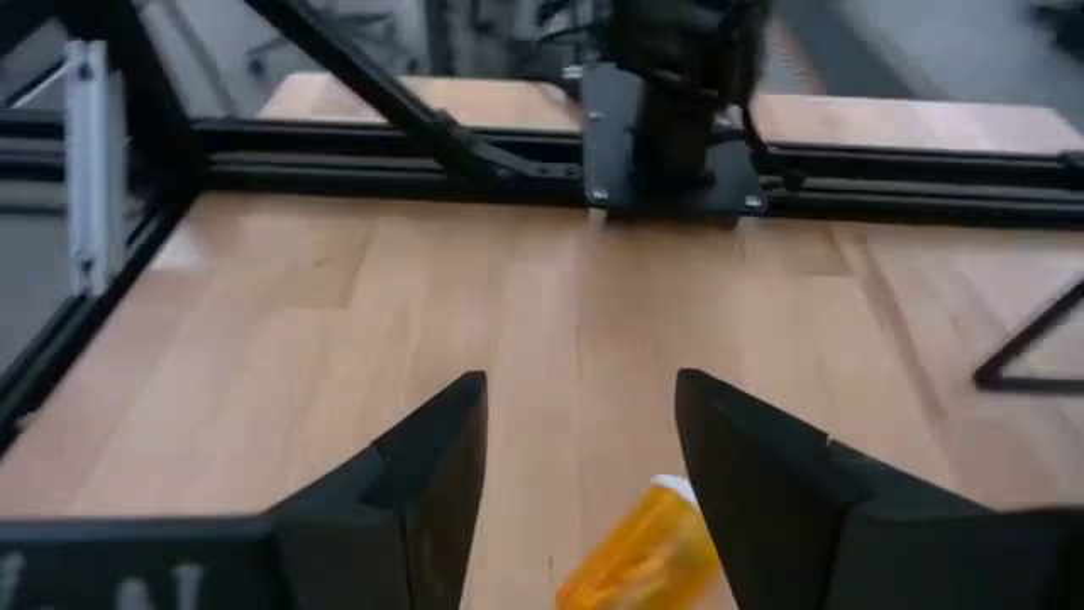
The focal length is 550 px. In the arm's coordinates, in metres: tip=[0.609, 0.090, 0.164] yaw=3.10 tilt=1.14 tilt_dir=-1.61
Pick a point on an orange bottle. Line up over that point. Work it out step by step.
Orange bottle: pixel (641, 551)
Going straight down, the gripper lands: below the picture
Offset right in the picture ≈ 0.028 m
Offset up in the picture ≈ 0.020 m
Picture right, in the arm's axes = (cos(yaw), sin(yaw)) = (cos(3.10), sin(3.10)) = (-0.999, 0.042)
Picture up, in the arm's axes = (-sin(yaw), cos(yaw)) = (-0.042, -0.999)
Move = offset right · picture right + offset up · picture up = 0.028 · (-0.999, 0.042) + 0.020 · (-0.042, -0.999) = (-0.029, -0.019) m
Target = tip + move = (0.609, 0.090) + (-0.029, -0.019) = (0.580, 0.071) m
Distance to move = √((-0.029)² + (-0.019)²) = 0.035 m
Lined up before moving (within 0.02 m)? 0.035 ≥ 0.02, so no
